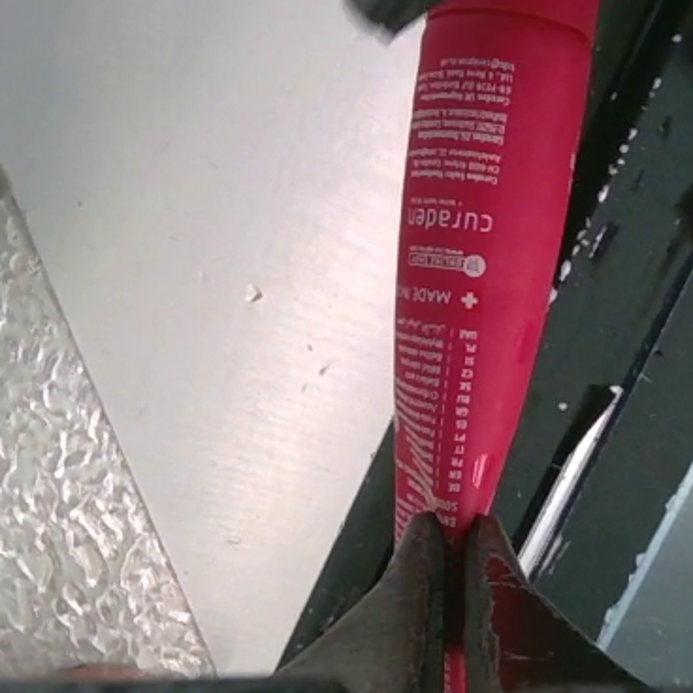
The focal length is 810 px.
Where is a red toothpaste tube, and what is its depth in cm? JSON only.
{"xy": [505, 51], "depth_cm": 12.5}
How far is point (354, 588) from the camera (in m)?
0.354
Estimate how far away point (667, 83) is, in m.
0.327
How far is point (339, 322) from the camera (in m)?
0.302
